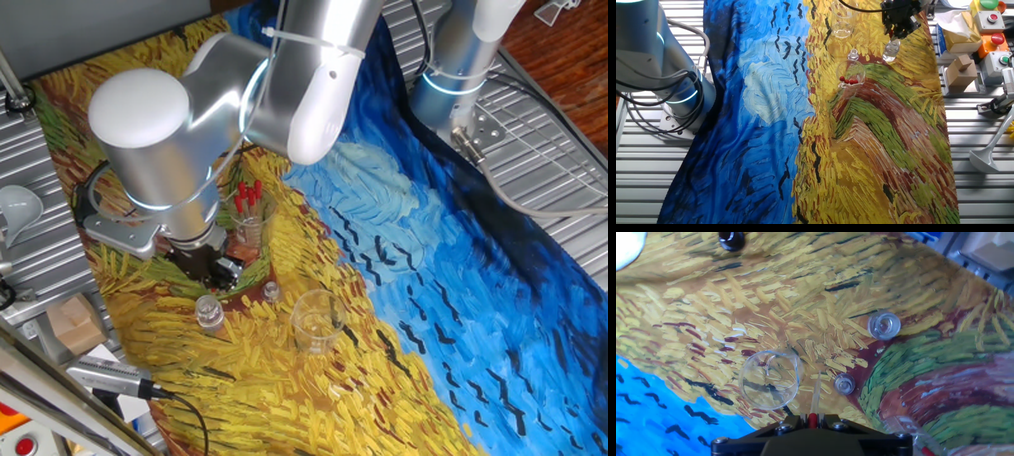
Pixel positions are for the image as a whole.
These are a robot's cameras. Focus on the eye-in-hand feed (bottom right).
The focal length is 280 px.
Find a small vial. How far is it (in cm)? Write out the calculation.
Pixel: (845, 384)
Edges: (837, 376), (852, 391)
Span in the image = sqrt((852 - 837)**2 + (391 - 376)**2) = 21 px
Physical span ~ 3.8 cm
Depth = focal length * physical span / span in the image = 280 * 3.8 / 21 = 50.7 cm
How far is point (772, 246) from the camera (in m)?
0.489
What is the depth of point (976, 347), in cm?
48.3
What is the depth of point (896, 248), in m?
0.481
